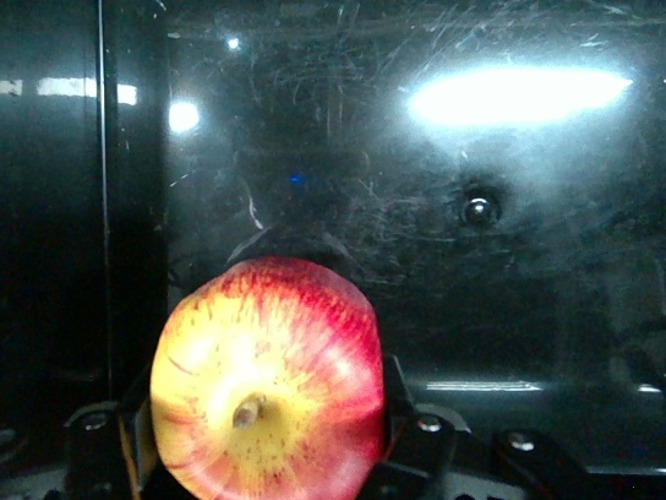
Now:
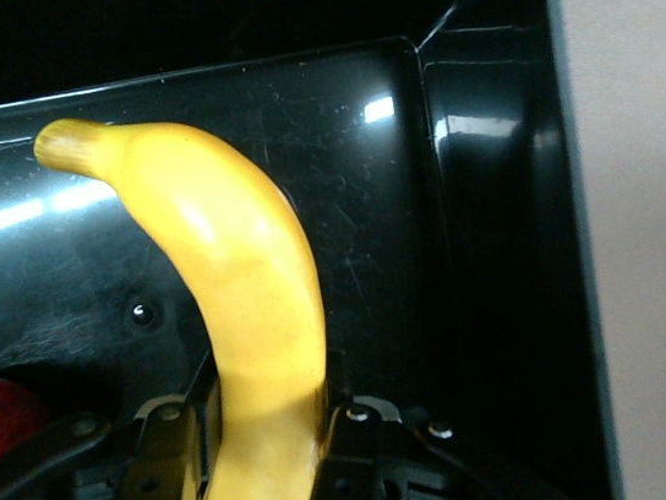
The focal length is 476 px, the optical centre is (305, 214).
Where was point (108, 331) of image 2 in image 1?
[432, 223]
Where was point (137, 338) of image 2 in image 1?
[464, 238]
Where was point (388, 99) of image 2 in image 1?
out of view
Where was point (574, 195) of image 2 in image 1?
out of view
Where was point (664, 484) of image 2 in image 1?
out of view
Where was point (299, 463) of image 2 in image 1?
out of view
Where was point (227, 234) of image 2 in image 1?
out of view
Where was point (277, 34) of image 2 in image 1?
out of view
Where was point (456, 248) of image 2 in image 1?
out of view
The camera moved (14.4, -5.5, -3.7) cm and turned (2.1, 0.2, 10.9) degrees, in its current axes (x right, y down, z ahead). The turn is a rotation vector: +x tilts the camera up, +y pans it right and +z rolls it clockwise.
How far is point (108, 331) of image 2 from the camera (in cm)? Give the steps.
In image 1: (432, 223)
Lens distortion: small
Corrected for the turn = (432, 223) rotated by (-2.1, -0.2, -10.9) degrees = (431, 216)
Parallax in x = 431 - 108 = 323 px
Pixels from centre = 431 - 305 = 126 px
Depth = (focal length · move right - pixels from centre · move ahead) / parallax = (476 · 14.4 - 126 · (-3.7)) / 323 = (6854.4 - (-466.2)) / 323 = 7320.6 / 323 = 22.7 cm
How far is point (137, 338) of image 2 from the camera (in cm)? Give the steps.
In image 1: (464, 238)
Lens distortion: small
Corrected for the turn = (464, 238) rotated by (-2.1, -0.2, -10.9) degrees = (466, 225)
Parallax in x = 466 - 137 = 329 px
Pixels from centre = 466 - 305 = 161 px
Depth = (focal length · move right - pixels from centre · move ahead) / parallax = (476 · 14.4 - 161 · (-3.7)) / 329 = (6854.4 - (-595.7)) / 329 = 7450.1 / 329 = 22.6 cm
